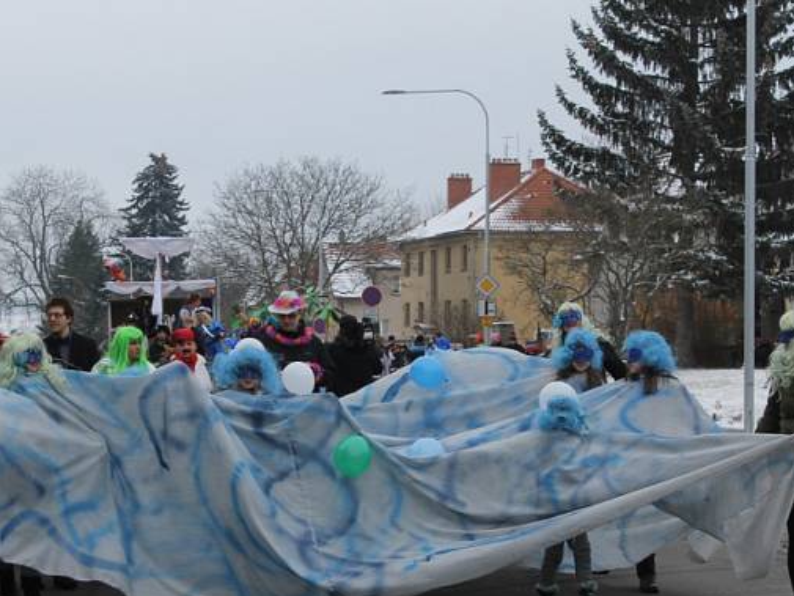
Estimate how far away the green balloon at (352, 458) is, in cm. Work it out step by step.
Edge pixels: (352, 434), (352, 478)
Real size ≈ 28.4 cm
Size in pixels = 478 − 434 = 44 px
Focal length ≈ 1620 px
Depth = focal length × real size ÷ size in pixels = 1620 × 28.4 ÷ 44 = 1045.6 cm
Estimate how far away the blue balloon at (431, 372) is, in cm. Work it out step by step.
Edge pixels: (409, 373), (446, 373)
Real size ≈ 28.5 cm
Size in pixels = 446 − 409 = 37 px
Depth = focal length × real size ÷ size in pixels = 1620 × 28.5 ÷ 37 = 1247.8 cm
